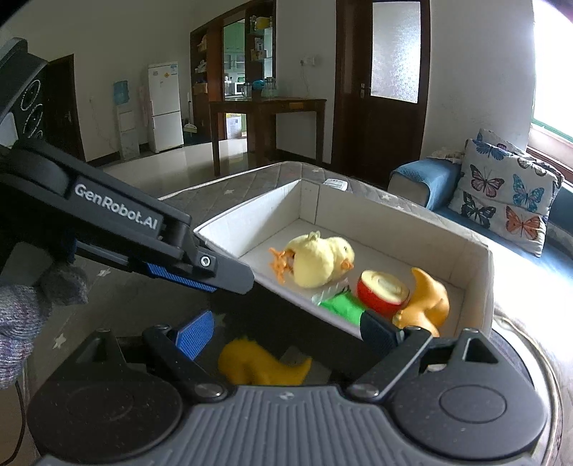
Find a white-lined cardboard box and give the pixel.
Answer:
(394, 222)

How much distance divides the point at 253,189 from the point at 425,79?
1734 millimetres

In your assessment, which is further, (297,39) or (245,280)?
(297,39)

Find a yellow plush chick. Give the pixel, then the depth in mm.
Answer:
[319, 262], 263 mm

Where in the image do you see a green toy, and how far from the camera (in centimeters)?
(340, 305), 23.4 centimeters

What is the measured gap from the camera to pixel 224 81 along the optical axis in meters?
3.56

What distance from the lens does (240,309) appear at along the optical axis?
26.8cm

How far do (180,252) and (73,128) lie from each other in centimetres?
462.5

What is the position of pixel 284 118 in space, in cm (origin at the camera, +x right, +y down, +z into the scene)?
(-2.5, -137.9, 259.8)

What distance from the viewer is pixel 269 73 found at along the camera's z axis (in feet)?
8.83

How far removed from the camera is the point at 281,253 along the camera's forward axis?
0.27m

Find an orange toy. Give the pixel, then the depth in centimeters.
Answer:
(430, 301), 21.1 centimeters

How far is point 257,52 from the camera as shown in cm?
261.0

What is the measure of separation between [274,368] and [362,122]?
7.963 feet

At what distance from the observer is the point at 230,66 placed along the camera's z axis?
3491mm

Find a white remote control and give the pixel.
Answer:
(335, 185)

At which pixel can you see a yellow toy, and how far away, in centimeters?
[261, 366], 17.9 centimeters

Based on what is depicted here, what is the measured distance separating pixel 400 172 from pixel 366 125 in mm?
1295

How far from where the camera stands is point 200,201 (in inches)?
19.60

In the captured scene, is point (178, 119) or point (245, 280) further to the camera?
point (178, 119)

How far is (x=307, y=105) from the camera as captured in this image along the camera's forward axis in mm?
2081

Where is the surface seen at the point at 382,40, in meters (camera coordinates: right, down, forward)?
(0.846, -1.839, 1.713)

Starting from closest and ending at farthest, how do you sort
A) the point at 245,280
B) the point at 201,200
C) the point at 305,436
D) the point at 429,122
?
the point at 305,436 < the point at 245,280 < the point at 201,200 < the point at 429,122
